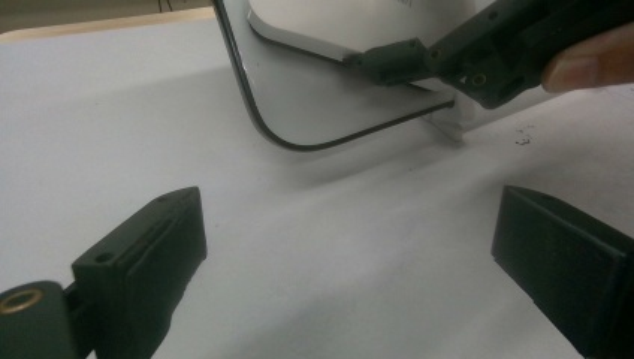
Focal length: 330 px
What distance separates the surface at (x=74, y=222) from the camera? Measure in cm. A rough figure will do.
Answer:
17 centimeters
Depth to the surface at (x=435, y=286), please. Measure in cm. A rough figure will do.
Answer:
15 centimeters
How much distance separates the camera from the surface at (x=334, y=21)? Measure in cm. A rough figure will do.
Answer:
16 centimeters
